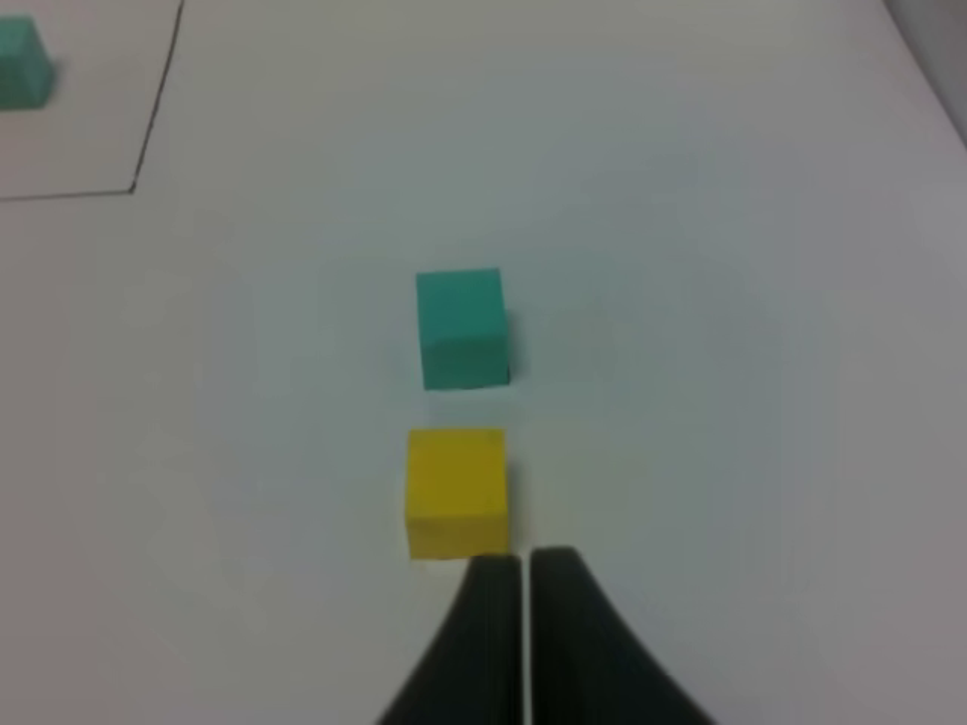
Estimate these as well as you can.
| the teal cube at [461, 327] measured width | 4 cm |
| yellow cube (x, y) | [457, 490] |
